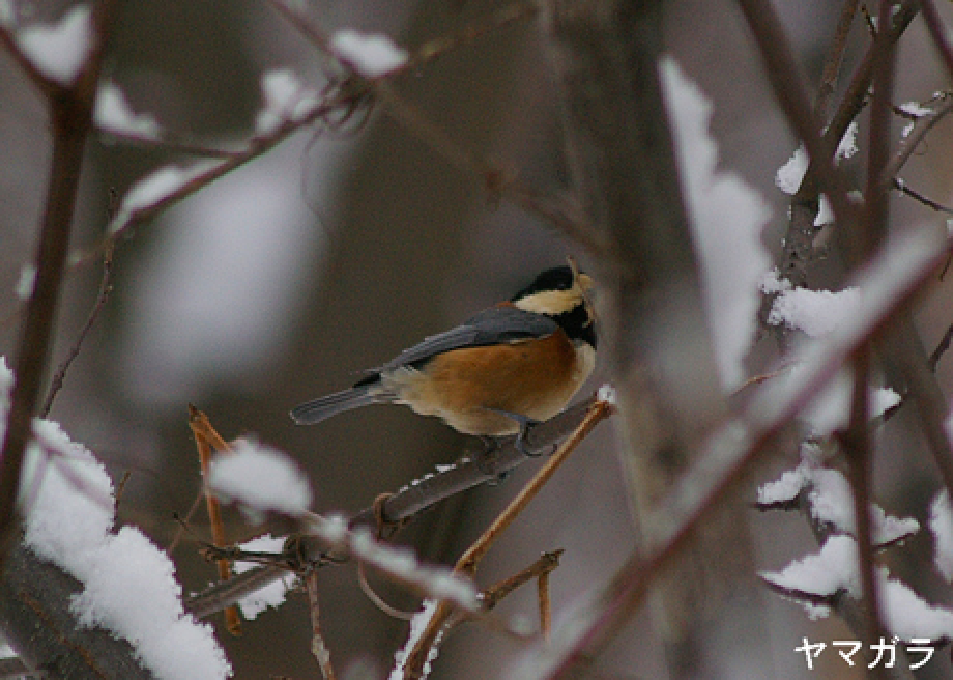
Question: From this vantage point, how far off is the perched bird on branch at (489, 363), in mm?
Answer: 654 mm

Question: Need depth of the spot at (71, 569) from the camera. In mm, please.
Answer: 401 mm

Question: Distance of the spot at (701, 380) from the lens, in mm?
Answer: 294 mm

